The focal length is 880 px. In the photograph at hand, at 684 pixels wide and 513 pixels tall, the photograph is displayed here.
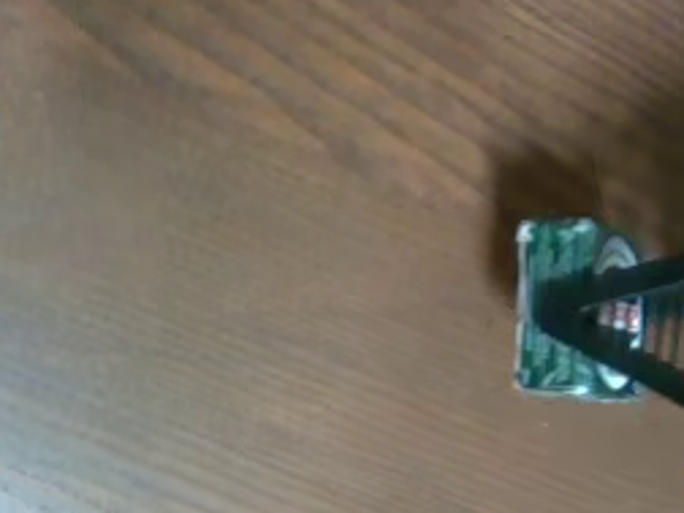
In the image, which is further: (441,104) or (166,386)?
(441,104)

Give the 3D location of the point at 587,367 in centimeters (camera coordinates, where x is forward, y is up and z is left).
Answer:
(33.2, -3.9, -8.4)

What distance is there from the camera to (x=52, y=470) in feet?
1.09

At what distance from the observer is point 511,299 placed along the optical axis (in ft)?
1.32

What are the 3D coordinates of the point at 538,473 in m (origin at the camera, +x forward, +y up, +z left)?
(0.411, -0.096, -0.084)

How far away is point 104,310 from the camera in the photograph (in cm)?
33.6

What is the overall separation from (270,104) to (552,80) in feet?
0.41

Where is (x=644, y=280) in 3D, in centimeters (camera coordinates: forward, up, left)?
(31.3, -0.8, -9.6)

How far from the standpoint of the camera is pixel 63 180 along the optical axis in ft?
1.07

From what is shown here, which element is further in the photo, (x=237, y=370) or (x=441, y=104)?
(x=441, y=104)

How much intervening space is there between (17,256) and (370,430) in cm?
16.4

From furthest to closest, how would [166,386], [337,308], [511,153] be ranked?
1. [511,153]
2. [337,308]
3. [166,386]

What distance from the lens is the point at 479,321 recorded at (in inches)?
15.59

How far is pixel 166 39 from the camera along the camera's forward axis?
340 mm

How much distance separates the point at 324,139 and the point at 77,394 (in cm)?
14.3

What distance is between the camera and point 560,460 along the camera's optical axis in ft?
1.36

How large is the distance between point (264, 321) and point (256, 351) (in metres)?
0.01

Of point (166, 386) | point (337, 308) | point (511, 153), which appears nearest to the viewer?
point (166, 386)

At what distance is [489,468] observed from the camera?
1.319ft

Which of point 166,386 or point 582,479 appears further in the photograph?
point 582,479

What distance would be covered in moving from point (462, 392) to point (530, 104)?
0.414 feet

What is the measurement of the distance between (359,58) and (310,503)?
185 millimetres

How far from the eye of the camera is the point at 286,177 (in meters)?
0.36
